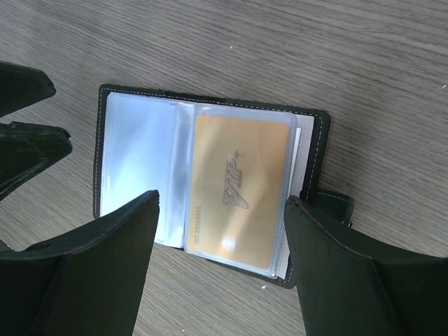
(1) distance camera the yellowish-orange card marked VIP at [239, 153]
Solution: 0.155 m
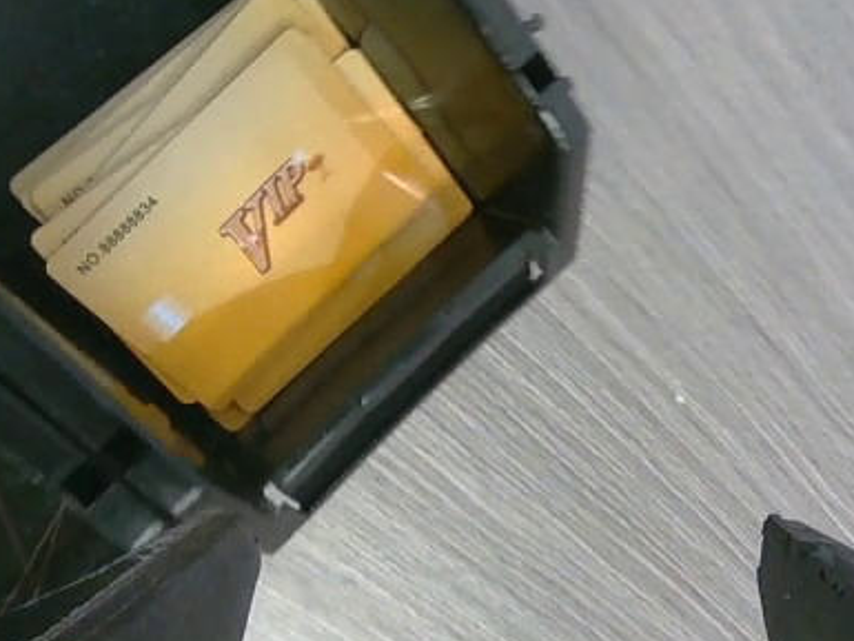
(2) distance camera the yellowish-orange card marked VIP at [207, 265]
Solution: 0.217 m
